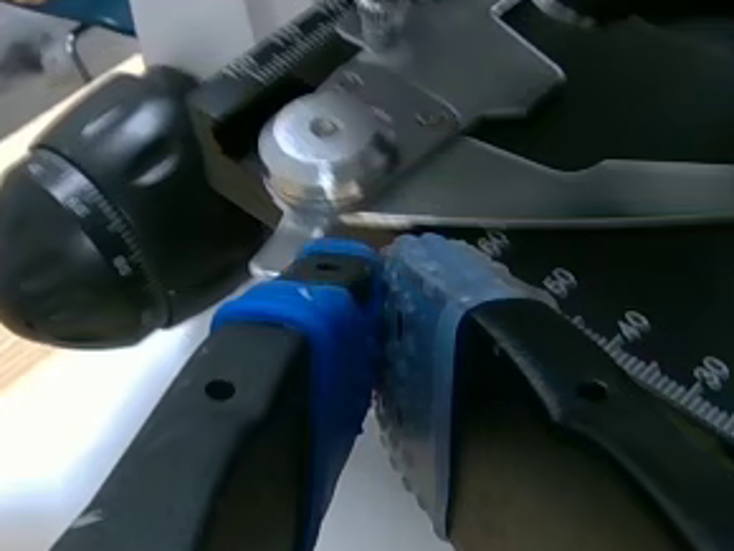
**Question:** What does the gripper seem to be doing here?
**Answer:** It seems to be working at the metal clip mechanism on what looks like a microscope stage.

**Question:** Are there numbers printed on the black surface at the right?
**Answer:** Yes, there are white numbers printed along a scale there.

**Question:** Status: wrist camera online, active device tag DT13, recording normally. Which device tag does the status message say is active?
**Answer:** The active device tag is DT13.

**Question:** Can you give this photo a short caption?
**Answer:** Gripper beside a microscope-style stage

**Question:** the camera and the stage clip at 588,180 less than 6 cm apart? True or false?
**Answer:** false

